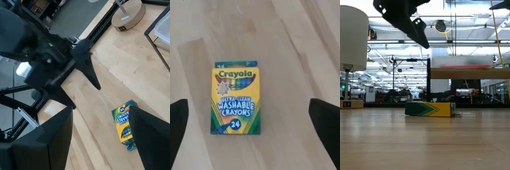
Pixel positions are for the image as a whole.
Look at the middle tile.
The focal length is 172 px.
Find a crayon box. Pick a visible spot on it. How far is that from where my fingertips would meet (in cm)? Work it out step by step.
Where the fingertips would meet: pixel (250, 107), depth ≈ 11.0 cm
Crayon box: pixel (235, 97), depth ≈ 24.9 cm
Forward = object depth - fingertip depth = 24.9 - 11.0 = 13.9 cm
Right of the fingertips ≈ -0.8 cm
Down from the fingertips ≈ 1.0 cm
Distance = √(forward² + right² + down²) = √(13.9² + (-0.8)² + 1.0²) = 14.0 cm
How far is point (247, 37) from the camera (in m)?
0.298
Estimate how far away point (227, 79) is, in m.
0.257
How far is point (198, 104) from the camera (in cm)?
27.8
